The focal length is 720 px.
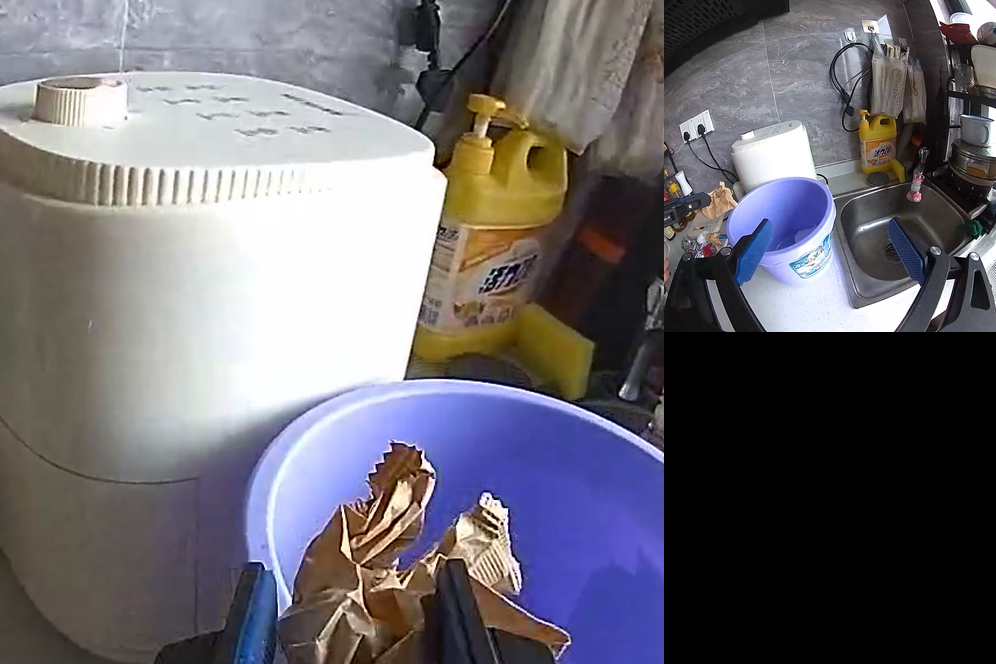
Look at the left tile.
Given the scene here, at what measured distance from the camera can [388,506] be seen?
0.140 metres

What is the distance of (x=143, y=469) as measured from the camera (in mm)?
260

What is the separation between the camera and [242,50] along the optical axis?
0.458m

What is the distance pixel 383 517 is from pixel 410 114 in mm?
489

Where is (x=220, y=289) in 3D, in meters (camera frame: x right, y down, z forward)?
(-0.037, -0.014, 0.239)

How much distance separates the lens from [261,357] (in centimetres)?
26.0

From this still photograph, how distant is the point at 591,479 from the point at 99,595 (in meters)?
0.228

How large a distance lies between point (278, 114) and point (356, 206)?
86 mm

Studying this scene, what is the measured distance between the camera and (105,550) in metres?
0.281

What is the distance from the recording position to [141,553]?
0.281 m

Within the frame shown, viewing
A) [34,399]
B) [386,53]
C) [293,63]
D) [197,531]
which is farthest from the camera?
[386,53]

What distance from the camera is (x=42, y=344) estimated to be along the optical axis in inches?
9.64

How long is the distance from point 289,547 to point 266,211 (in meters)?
0.113

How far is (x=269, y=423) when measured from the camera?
0.275m

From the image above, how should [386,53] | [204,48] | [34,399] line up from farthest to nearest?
[386,53] > [204,48] > [34,399]

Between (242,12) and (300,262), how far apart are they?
0.898ft

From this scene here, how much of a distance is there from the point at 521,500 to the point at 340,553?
20.3cm

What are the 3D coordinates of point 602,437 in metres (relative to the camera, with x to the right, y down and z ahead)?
(0.118, 0.045, 0.295)

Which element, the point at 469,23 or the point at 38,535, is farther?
the point at 469,23

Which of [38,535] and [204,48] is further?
[204,48]

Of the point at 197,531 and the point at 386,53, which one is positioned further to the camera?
the point at 386,53

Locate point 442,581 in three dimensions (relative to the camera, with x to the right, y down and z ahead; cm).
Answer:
(1.9, 4.2, 11.5)

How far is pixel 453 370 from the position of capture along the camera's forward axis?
62.3 cm
